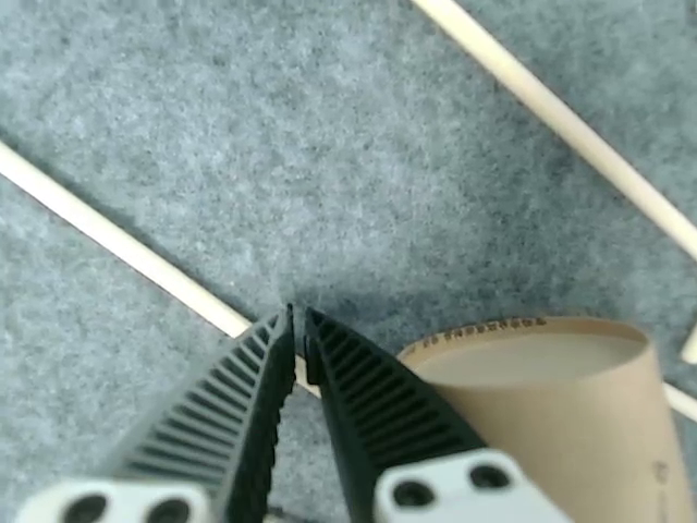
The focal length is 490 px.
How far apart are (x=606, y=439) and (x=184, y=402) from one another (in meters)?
0.075

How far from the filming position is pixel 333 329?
11.5cm

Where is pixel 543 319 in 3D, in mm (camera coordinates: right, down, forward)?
(50, 14, 125)

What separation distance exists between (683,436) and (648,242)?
2.38 inches

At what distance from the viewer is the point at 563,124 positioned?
12.0 centimetres

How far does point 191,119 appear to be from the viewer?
4.50 inches

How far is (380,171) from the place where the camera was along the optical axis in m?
0.120

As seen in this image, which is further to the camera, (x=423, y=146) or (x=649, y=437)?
(x=423, y=146)

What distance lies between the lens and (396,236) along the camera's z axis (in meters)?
0.124

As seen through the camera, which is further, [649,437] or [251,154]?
[251,154]

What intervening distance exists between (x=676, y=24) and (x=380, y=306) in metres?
0.099

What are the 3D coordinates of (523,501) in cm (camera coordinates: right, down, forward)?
(2.4, 3.2, 6.7)

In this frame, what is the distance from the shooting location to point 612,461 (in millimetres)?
87

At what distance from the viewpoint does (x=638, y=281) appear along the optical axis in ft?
0.430

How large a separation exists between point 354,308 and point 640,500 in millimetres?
71

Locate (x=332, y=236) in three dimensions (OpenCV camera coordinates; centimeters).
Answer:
(-0.4, -0.7, 12.3)

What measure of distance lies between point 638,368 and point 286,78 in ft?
0.310

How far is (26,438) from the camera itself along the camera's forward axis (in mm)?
128

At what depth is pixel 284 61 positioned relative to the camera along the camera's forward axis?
113mm
